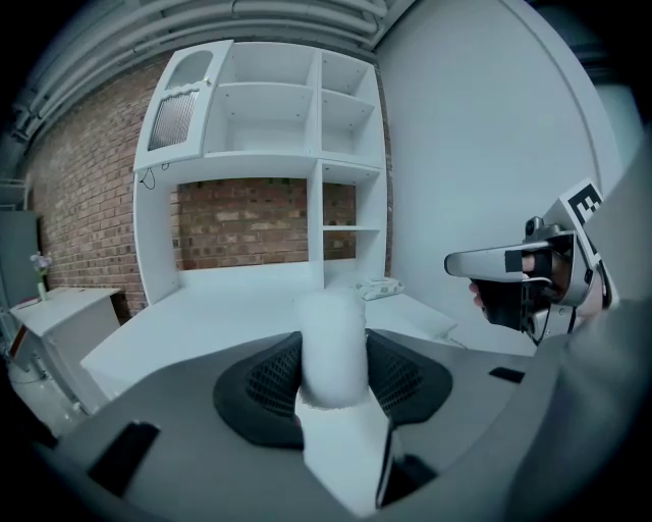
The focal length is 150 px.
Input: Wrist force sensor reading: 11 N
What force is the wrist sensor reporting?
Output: 11 N
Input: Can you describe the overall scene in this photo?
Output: A white desk with a tall hutch of shelves stands against a brick wall, next to a plain pale wall. The gripper is in the foreground holding a white object, and a second gripper-like device held by a hand is visible on the right. Pipes run along the top of the room, and a small white cabinet with a flower on it sits to the left.
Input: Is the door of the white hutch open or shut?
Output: The door is open.
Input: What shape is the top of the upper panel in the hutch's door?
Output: It is a rounded arch.
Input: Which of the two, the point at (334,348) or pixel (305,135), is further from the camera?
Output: pixel (305,135)
